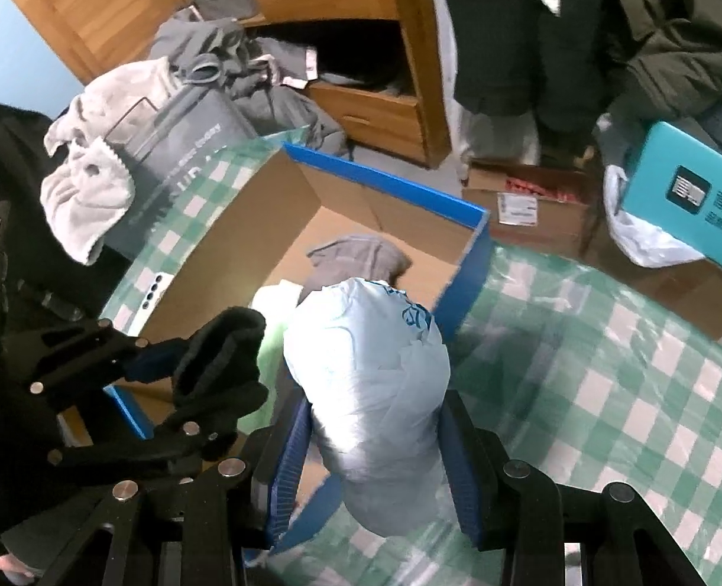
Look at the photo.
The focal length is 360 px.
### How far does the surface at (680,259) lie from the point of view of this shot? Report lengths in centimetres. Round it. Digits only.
33

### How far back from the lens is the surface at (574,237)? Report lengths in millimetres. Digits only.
616

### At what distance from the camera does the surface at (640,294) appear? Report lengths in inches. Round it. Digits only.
11

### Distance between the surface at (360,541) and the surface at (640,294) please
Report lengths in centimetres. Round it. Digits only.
34

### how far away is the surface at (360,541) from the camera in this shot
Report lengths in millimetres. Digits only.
266

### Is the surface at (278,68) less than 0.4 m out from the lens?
no

